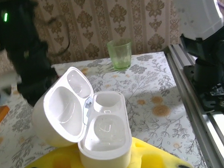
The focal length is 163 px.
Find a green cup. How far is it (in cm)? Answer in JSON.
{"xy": [120, 53], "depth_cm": 53.2}
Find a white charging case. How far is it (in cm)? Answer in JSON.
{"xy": [105, 132], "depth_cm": 6.7}
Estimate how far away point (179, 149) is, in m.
0.281
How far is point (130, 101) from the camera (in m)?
0.418
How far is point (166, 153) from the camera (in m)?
0.071
